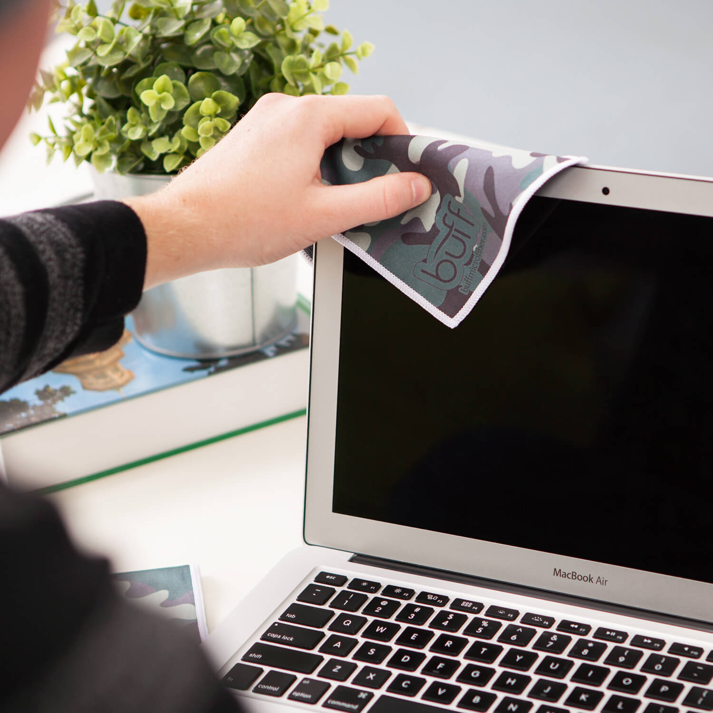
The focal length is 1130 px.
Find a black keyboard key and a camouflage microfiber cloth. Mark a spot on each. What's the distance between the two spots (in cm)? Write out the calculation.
Black keyboard key: pixel (282, 658), depth ≈ 56.9 cm
Camouflage microfiber cloth: pixel (448, 219), depth ≈ 58.1 cm
Difference in the image plane ≈ 23.7 cm
Depth difference = 58.1 - 56.9 = 1.2 cm
Straight-line distance = √(difference in the image plane² + depth difference²) = √(23.7² + 1.2²) = 23.7 cm
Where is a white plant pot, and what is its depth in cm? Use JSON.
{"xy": [209, 298], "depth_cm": 75.6}
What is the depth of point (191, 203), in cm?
60.2
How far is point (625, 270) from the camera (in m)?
0.564
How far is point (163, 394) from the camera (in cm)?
75.3
